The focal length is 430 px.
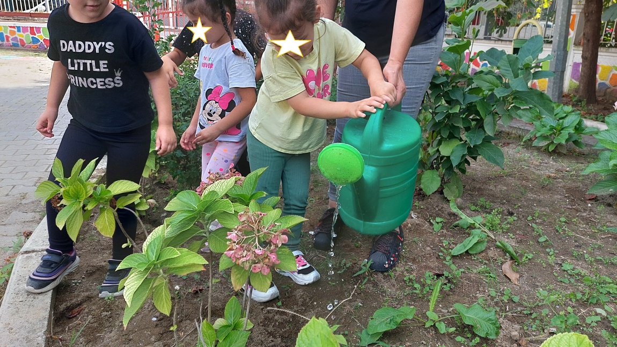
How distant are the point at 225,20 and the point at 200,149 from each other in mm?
803

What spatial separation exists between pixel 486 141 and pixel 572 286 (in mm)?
898

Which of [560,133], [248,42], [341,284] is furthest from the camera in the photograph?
[560,133]

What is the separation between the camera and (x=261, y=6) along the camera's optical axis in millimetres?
1505

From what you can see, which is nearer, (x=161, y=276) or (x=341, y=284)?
(x=161, y=276)

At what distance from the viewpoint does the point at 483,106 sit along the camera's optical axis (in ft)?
7.64

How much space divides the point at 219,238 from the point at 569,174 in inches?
114

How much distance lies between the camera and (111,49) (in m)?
1.76

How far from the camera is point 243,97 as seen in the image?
201 cm

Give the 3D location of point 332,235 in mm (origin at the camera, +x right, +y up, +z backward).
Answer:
(120, -312, -2189)

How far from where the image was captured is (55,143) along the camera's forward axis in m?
4.35

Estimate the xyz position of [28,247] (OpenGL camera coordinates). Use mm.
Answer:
(-1403, -373, -2180)

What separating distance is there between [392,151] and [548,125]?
2.63 meters

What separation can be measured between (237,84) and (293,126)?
15.5 inches

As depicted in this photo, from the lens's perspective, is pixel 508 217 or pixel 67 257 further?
pixel 508 217

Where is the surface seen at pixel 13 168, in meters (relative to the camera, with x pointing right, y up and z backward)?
(-2.49, 0.04, -3.67)

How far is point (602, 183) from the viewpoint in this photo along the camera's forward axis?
253cm

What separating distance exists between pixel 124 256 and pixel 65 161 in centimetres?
48

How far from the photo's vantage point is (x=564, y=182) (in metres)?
2.99

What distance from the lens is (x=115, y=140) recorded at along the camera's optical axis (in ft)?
6.13

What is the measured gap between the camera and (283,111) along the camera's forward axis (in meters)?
1.76

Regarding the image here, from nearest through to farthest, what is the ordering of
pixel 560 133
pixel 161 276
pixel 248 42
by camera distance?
pixel 161 276
pixel 248 42
pixel 560 133

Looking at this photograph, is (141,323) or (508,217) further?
(508,217)
